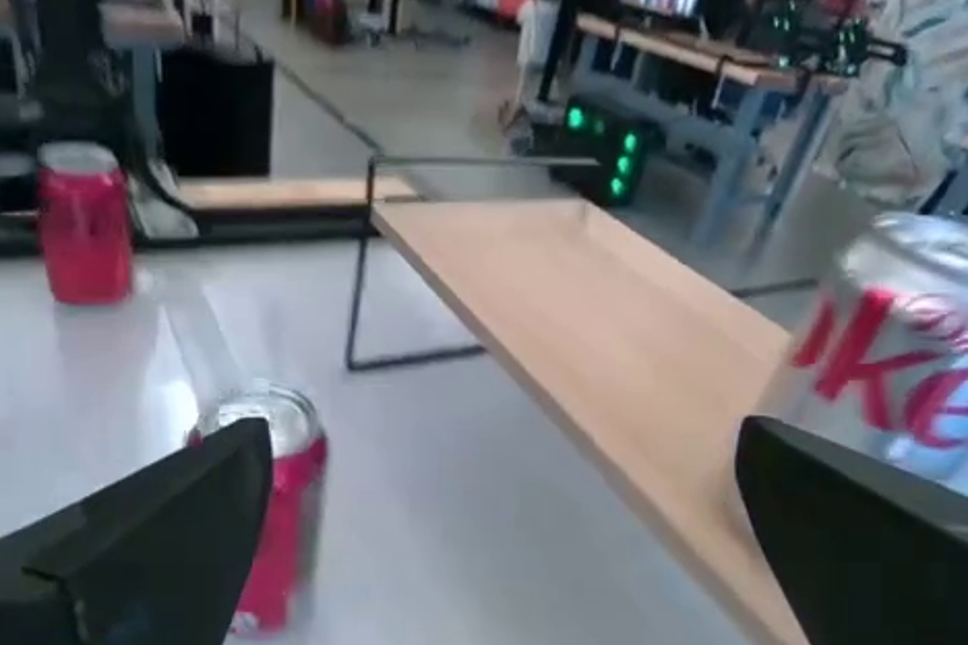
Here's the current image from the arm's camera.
(1) What's the along-axis gap between the gripper tips and the red strawberry soda can @ column 278, row 584? (in millimeters)
Solution: 162
(2) In order to align with the red strawberry soda can @ column 278, row 584, should the arm translate left or right?
Solution: left
(3) What lateral offset do the fingertips have to make up to be aligned with the silver Diet Coke can @ column 913, row 356? (in millimeters)
Solution: right: 135
(4) How much should the hand move up or down, in its own frame, to line up with the red strawberry soda can @ column 278, row 584? (in millimeters)
Solution: down: 169
(5) How much more forward travel do the fingers need to be level with the silver Diet Coke can @ column 913, row 356? (in millimeters)
Solution: 98
